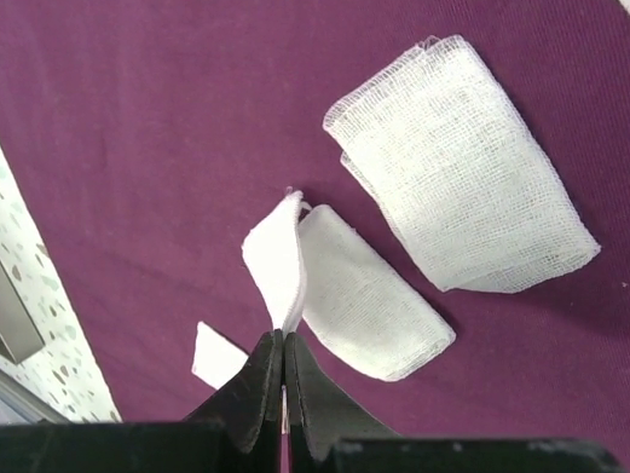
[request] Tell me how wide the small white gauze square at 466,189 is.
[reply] 4.8 centimetres
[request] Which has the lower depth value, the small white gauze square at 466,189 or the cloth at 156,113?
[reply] the small white gauze square
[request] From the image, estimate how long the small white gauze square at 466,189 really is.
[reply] 7.4 centimetres
